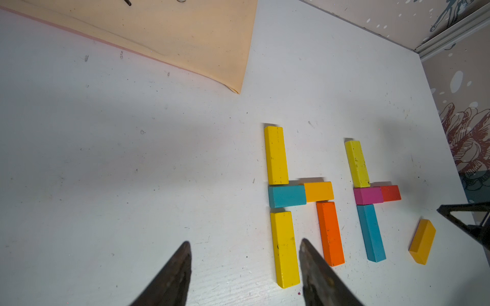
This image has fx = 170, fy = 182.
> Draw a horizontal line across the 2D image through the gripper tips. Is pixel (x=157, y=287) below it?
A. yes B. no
A
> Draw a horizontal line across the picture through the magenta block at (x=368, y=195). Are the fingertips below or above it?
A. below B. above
A
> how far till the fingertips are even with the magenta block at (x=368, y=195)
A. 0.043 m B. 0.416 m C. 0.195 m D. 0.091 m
C
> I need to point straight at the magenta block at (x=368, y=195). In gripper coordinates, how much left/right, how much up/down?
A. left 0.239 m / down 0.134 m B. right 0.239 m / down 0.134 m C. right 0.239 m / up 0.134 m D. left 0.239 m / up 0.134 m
B
